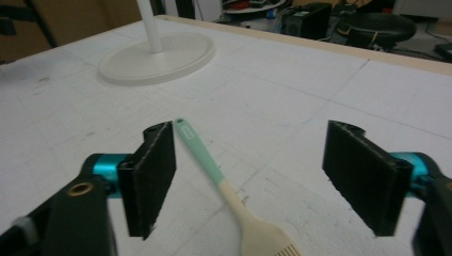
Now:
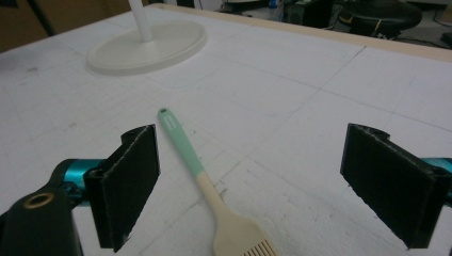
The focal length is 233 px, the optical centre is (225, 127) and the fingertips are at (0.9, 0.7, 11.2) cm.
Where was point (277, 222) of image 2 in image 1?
[299, 227]
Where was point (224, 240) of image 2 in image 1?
[251, 245]
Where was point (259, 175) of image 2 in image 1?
[278, 183]
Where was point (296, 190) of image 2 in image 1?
[315, 197]
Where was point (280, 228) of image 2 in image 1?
[303, 233]
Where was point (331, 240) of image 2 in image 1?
[351, 244]
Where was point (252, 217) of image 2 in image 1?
[275, 222]
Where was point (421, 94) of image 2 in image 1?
[425, 105]
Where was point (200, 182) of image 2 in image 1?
[222, 190]
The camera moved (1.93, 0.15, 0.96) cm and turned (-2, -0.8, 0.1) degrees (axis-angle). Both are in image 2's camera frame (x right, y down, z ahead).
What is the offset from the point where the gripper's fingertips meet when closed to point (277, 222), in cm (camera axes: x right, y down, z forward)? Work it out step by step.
Same point in image 1: (299, 227)
Lens distortion: small
Corrected for the turn = (299, 227) rotated by (2, 0.8, -0.1) degrees = (302, 218)
Parallax in x = 302 - 277 = 25 px
Pixels from centre = 302 - 225 = 77 px
Depth = (focal length * move right - pixels from centre * move ahead) / parallax = (233 * 1.93 - 77 * 0.96) / 25 = (449.69 - 73.92) / 25 = 375.77 / 25 = 15.0 cm
Right of the camera = (x - centre x) * depth / focal length = (277 - 225) * 15.0 / 233 = 3.3 cm
Down from the camera = (y - centre y) * depth / focal length = (222 - 127) * 15.0 / 233 = 6.1 cm
From the fingertips = (right, down, depth) - fingertips = (3.3, 6.1, 15.0) - (0.9, 0.7, 11.2) = (2.4, 5.4, 3.8) cm
Would closing now pinch that exact spot? no
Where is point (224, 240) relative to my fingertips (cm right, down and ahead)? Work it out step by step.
Same point in image 1: (251, 245)
Lens distortion: small
Corrected for the turn = (251, 245) rotated by (2, 0.8, -0.1) degrees = (254, 235)
Parallax in x = 254 - 224 = 30 px
Pixels from centre = 254 - 225 = 29 px
Depth = (focal length * move right - pixels from centre * move ahead) / parallax = (233 * 1.93 - 29 * 0.96) / 30 = (449.69 - 27.84) / 30 = 421.85 / 30 = 14.1 cm
Right of the camera = (x - centre x) * depth / focal length = (224 - 225) * 14.1 / 233 = -0.1 cm
Down from the camera = (y - centre y) * depth / focal length = (240 - 127) * 14.1 / 233 = 6.8 cm
From the fingertips = (right, down, depth) - fingertips = (-0.1, 6.8, 14.1) - (0.9, 0.7, 11.2) = (-1.0, 6.1, 2.9) cm
Would closing now pinch that exact spot? no
